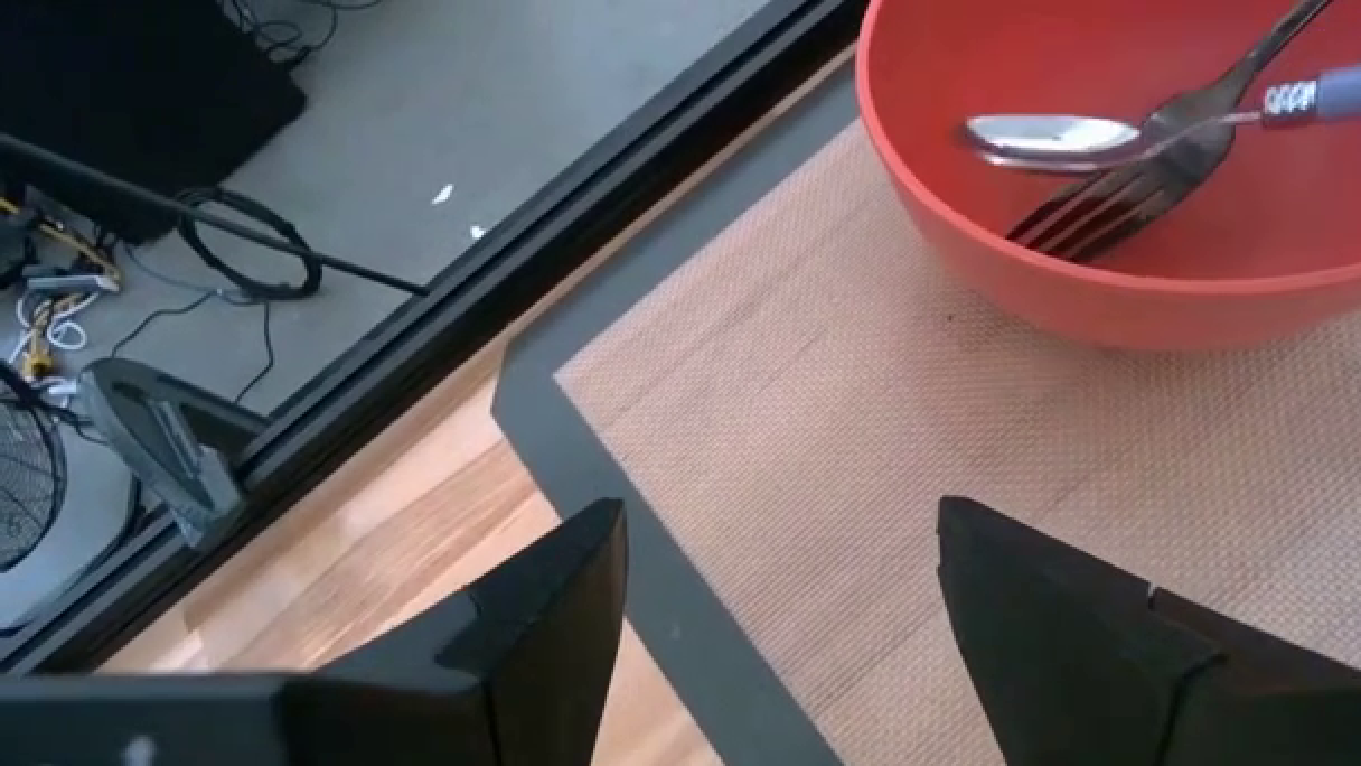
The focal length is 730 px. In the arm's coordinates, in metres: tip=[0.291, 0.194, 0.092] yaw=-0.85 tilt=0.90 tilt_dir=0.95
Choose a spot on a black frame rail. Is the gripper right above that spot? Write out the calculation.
Black frame rail: at (574, 216)
Where the gripper would land: (864, 660)
Error right in the image ≈ -0.089 m
Error up in the image ≈ 0.161 m
Image right, in the arm's axes = (cos(yaw), sin(yaw)) = (cos(-0.85), sin(-0.85)) = (0.660, -0.751)
Image up, in the arm's axes = (-sin(yaw), cos(yaw)) = (0.751, 0.660)
Move = error right × image right + error up × image up = -0.089 × (0.660, -0.751) + 0.161 × (0.751, 0.660) = (0.062, 0.173) m
Goal = tip + move = (0.291, 0.194) + (0.062, 0.173) = (0.353, 0.367) m
Distance to move = √(0.062² + 0.173²) = 0.184 m
Lined up (within 0.02 m)? 0.184 ≥ 0.02, so no
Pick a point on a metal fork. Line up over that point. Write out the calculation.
Metal fork: at (1102, 209)
Where the gripper would land: (864, 660)
Error right in the image ≈ 0.083 m
Error up in the image ≈ 0.114 m
Image right, in the arm's axes = (cos(yaw), sin(yaw)) = (cos(-0.85), sin(-0.85)) = (0.660, -0.751)
Image up, in the arm's axes = (-sin(yaw), cos(yaw)) = (0.751, 0.660)
Move = error right × image right + error up × image up = 0.083 × (0.660, -0.751) + 0.114 × (0.751, 0.660) = (0.140, 0.013) m
Goal = tip + move = (0.291, 0.194) + (0.140, 0.013) = (0.431, 0.207) m
Distance to move = √(0.140² + 0.013²) = 0.141 m
Already lined up (within 0.02 m)? 0.141 ≥ 0.02, so no
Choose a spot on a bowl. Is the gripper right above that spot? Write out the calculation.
Bowl: at (1290, 243)
Where the gripper would land: (864, 660)
Error right in the image ≈ 0.128 m
Error up in the image ≈ 0.099 m
Image right, in the arm's axes = (cos(yaw), sin(yaw)) = (cos(-0.85), sin(-0.85)) = (0.660, -0.751)
Image up, in the arm's axes = (-sin(yaw), cos(yaw)) = (0.751, 0.660)
Move = error right × image right + error up × image up = 0.128 × (0.660, -0.751) + 0.099 × (0.751, 0.660) = (0.159, -0.031) m
Goal = tip + move = (0.291, 0.194) + (0.159, -0.031) = (0.450, 0.163) m
Distance to move = √(0.159² + (-0.031)²) = 0.162 m
Lined up (within 0.02 m)? 0.162 ≥ 0.02, so no
